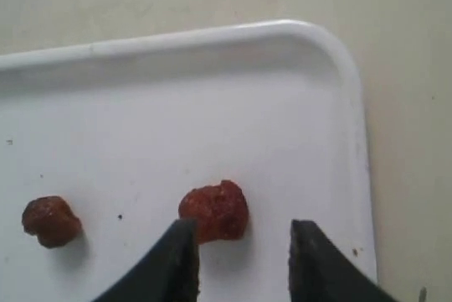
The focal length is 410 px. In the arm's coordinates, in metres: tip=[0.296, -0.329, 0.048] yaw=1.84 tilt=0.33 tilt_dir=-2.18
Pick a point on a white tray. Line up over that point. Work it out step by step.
White tray: at (115, 127)
Going straight down, the gripper lands at: (277, 197)
Gap right in the picture ≈ -0.079 m
Gap up in the picture ≈ 0.029 m
Picture right, in the arm's axes = (cos(yaw), sin(yaw)) = (cos(1.84), sin(1.84)) = (-0.266, 0.964)
Picture up, in the arm's axes = (-sin(yaw), cos(yaw)) = (-0.964, -0.266)
Move = gap right * picture right + gap up * picture up = -0.079 * (-0.266, 0.964) + 0.029 * (-0.964, -0.266) = (-0.007, -0.084) m
New position = tip + move = (0.296, -0.329) + (-0.007, -0.084) = (0.289, -0.413) m
Length of the move = sqrt((-0.007)^2 + (-0.084)^2) = 0.084 m
Lined up before moving (within 0.02 m)? 0.084 >= 0.02, so no
